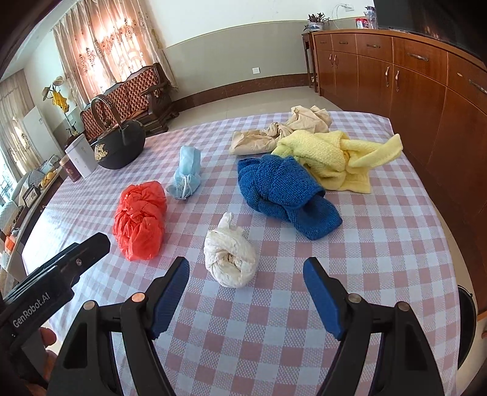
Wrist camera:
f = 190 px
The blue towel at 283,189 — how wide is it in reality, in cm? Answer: ~5.3 cm.
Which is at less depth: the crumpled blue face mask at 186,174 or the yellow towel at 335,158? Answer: The yellow towel.
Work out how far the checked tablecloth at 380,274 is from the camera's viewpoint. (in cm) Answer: ~11.4 cm.
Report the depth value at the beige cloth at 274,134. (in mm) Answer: ~238 mm.
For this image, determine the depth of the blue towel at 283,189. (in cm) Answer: ~14.7 cm.
